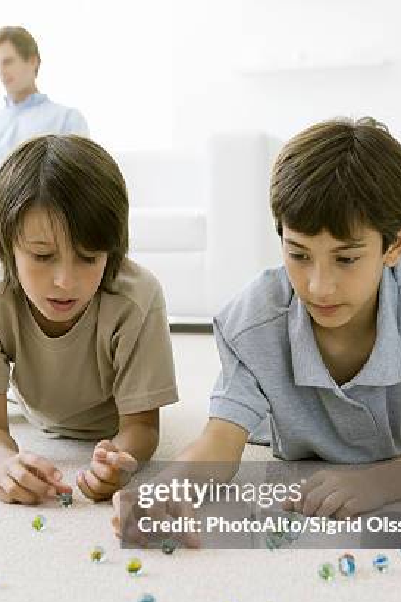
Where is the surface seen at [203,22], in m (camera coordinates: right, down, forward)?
(0.01, -1.29, 4.53)

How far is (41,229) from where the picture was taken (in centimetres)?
112

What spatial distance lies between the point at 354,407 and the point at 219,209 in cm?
176

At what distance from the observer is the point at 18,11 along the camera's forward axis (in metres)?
4.69

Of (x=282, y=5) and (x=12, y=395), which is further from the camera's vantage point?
(x=282, y=5)

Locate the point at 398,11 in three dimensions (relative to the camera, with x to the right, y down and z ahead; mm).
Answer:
(847, -1237, 4192)

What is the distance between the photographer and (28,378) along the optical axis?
133cm

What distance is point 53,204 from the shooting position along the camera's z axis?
1.13 meters

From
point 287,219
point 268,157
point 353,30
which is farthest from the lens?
point 353,30

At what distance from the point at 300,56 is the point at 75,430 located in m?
3.19

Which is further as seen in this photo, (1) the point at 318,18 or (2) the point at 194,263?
(1) the point at 318,18

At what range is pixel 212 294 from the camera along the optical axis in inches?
114

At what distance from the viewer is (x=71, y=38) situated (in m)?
4.77

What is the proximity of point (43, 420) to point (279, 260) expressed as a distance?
5.64ft

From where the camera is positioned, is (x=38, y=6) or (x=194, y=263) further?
(x=38, y=6)

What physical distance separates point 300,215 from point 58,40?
13.1 ft

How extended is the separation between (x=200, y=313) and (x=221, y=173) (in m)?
0.42

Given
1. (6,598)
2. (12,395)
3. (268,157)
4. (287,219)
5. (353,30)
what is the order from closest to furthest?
(6,598) → (287,219) → (12,395) → (268,157) → (353,30)

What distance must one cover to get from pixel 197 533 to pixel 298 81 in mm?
3683

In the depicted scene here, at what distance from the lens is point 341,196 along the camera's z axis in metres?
1.02

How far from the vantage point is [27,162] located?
3.83 feet

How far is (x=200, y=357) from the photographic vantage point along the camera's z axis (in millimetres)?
2342

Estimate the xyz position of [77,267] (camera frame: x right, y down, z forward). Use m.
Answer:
(-0.15, -0.04, 1.14)
